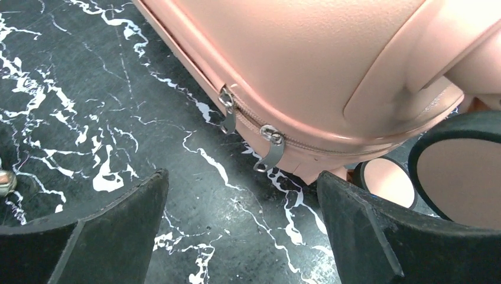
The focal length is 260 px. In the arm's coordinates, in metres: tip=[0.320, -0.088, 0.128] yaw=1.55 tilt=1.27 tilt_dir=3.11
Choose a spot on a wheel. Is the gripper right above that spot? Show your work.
Wheel: pixel (454, 157)
Going straight down, the gripper lands at: (241, 206)
Error right in the image ≈ 0.072 m
Error up in the image ≈ -0.012 m (measured in the arm's xy plane; from this camera angle, the point appears above the landing spot)
Image right, in the arm's axes = (cos(yaw), sin(yaw)) = (cos(1.55), sin(1.55)) = (0.021, 1.000)
Image up, in the arm's axes = (-sin(yaw), cos(yaw)) = (-1.000, 0.021)
Move = error right × image right + error up × image up = 0.072 × (0.021, 1.000) + (-0.012) × (-1.000, 0.021) = (0.014, 0.072) m
Goal = tip + move = (0.320, -0.088) + (0.014, 0.072) = (0.334, -0.016) m
Distance to move = √(0.014² + 0.072²) = 0.073 m
Lined up (within 0.02 m)? 0.073 ≥ 0.02, so no
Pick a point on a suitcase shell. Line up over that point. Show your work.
Suitcase shell: pixel (324, 69)
Going straight down, the gripper lands at: (241, 206)
Error right in the image ≈ 0.032 m
Error up in the image ≈ 0.025 m
Image right, in the arm's axes = (cos(yaw), sin(yaw)) = (cos(1.55), sin(1.55)) = (0.021, 1.000)
Image up, in the arm's axes = (-sin(yaw), cos(yaw)) = (-1.000, 0.021)
Move = error right × image right + error up × image up = 0.032 × (0.021, 1.000) + 0.025 × (-1.000, 0.021) = (-0.024, 0.033) m
Goal = tip + move = (0.320, -0.088) + (-0.024, 0.033) = (0.296, -0.055) m
Distance to move = √((-0.024)² + 0.033²) = 0.041 m
Already lined up (within 0.02 m)? 0.041 ≥ 0.02, so no
